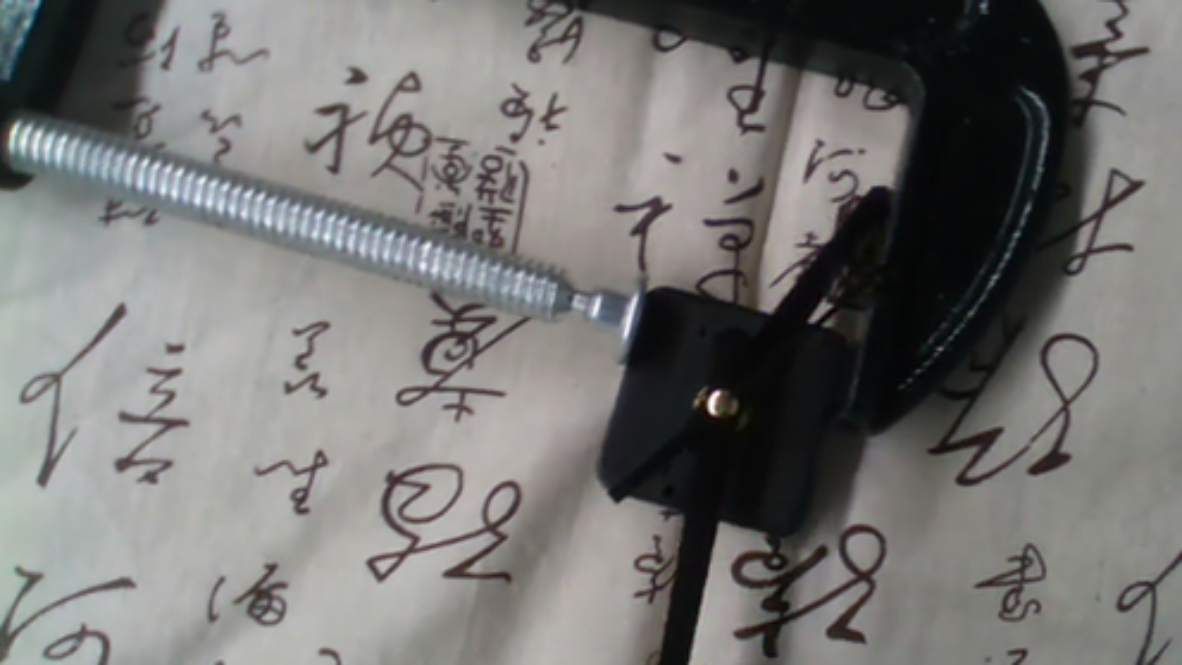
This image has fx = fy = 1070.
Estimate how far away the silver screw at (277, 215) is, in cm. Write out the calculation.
True span ~ 15.8 cm
Edges: (5, 134), (635, 322)
Span in pixels = sqrt((635 - 5)**2 + (322 - 134)**2) = 657 px
Distance from the camera = focal length * true span / span in pixels = 1070 * 15.8 / 657 = 25.7 cm
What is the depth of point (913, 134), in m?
0.274
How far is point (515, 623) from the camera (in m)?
0.277
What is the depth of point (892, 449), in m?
0.286
